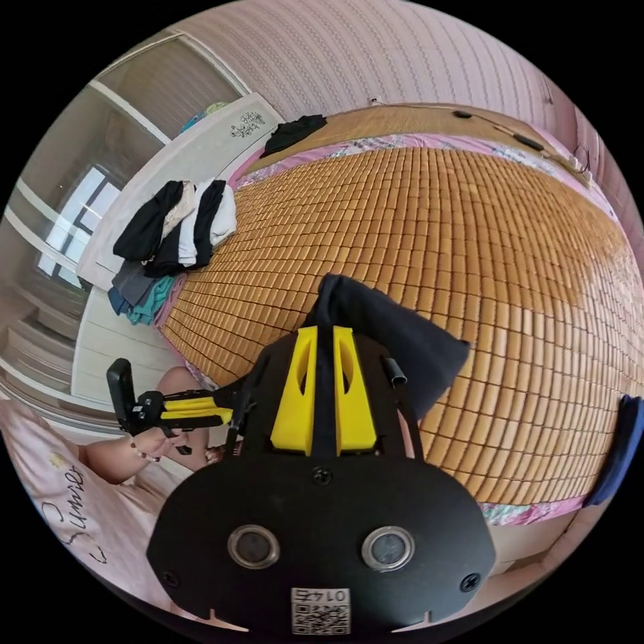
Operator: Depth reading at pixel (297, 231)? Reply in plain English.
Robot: Close to 18.4 inches.
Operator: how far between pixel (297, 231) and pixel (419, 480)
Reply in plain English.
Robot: Roughly 21.1 inches.
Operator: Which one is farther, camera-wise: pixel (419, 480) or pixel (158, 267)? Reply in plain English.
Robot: Pixel (158, 267) is further away.
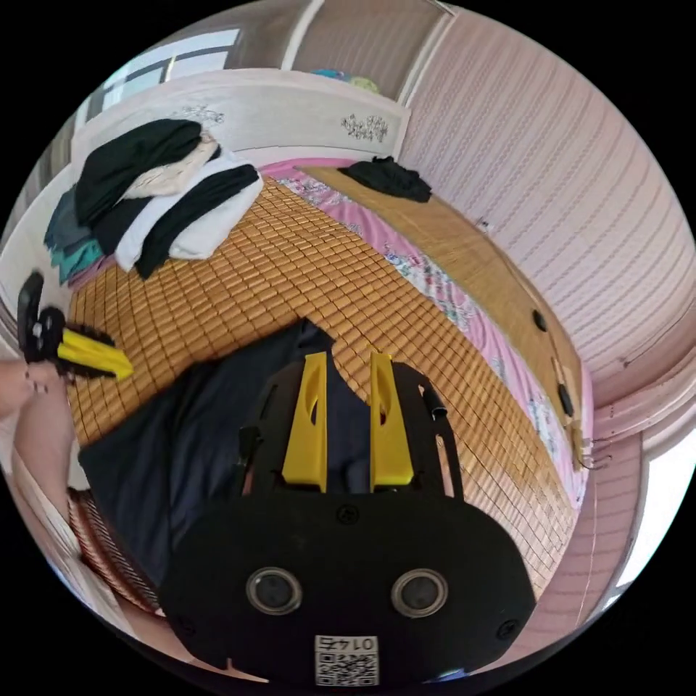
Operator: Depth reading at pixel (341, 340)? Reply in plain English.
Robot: Close to 16.1 inches.
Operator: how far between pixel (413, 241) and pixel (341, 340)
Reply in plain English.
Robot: Roughly 22.1 inches.
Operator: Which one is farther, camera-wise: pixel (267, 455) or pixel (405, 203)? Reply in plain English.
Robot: Pixel (405, 203) is further away.
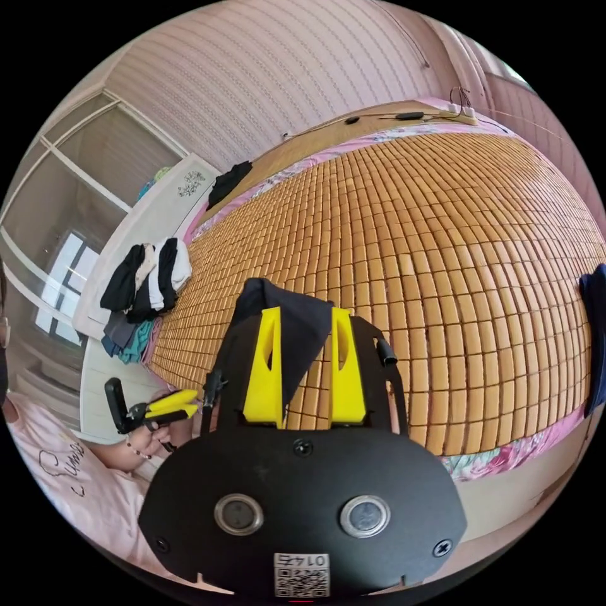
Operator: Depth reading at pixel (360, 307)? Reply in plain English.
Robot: Close to 10.7 inches.
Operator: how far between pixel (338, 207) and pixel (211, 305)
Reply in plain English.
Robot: Roughly 18.9 inches.
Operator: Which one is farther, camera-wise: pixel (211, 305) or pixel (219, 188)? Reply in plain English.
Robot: Pixel (219, 188) is further away.
